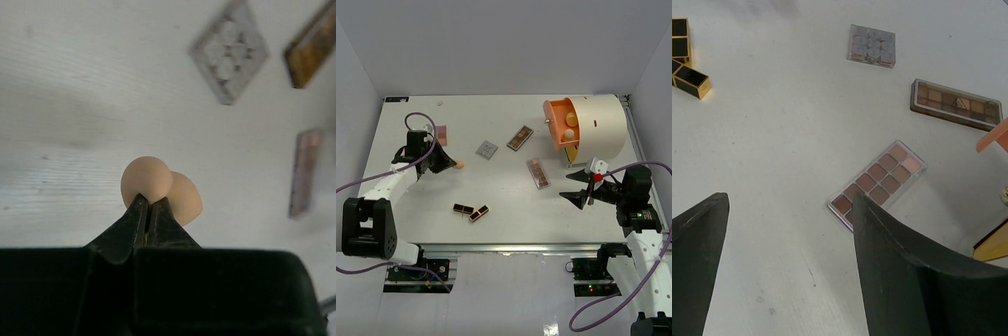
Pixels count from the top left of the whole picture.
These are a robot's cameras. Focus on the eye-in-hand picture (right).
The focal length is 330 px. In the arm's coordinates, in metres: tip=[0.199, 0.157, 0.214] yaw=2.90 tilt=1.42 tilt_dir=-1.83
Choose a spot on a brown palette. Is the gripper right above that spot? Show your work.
Brown palette: at (956, 104)
Where the gripper would land: (765, 283)
Gap right in the image ≈ 0.248 m
Gap up in the image ≈ 0.246 m
Image right, in the arm's axes = (cos(yaw), sin(yaw)) = (cos(2.90), sin(2.90)) = (-0.971, 0.239)
Image up, in the arm's axes = (-sin(yaw), cos(yaw)) = (-0.239, -0.971)
Move = gap right × image right + gap up × image up = 0.248 × (-0.971, 0.239) + 0.246 × (-0.239, -0.971) = (-0.300, -0.180) m
New position = tip + move = (0.199, 0.157) + (-0.300, -0.180) = (-0.101, -0.023) m
Distance to move = √((-0.300)² + (-0.180)²) = 0.350 m
Lined up (within 0.02 m)? 0.350 ≥ 0.02, so no
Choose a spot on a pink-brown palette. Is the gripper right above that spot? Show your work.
Pink-brown palette: at (878, 179)
Where the gripper would land: (765, 283)
Gap right in the image ≈ 0.124 m
Gap up in the image ≈ 0.120 m
Image right, in the arm's axes = (cos(yaw), sin(yaw)) = (cos(2.90), sin(2.90)) = (-0.971, 0.239)
Image up, in the arm's axes = (-sin(yaw), cos(yaw)) = (-0.239, -0.971)
Move = gap right × image right + gap up × image up = 0.124 × (-0.971, 0.239) + 0.120 × (-0.239, -0.971) = (-0.149, -0.087) m
New position = tip + move = (0.199, 0.157) + (-0.149, -0.087) = (0.050, 0.070) m
Distance to move = √((-0.149)² + (-0.087)²) = 0.173 m
Lined up (within 0.02 m)? 0.173 ≥ 0.02, so no
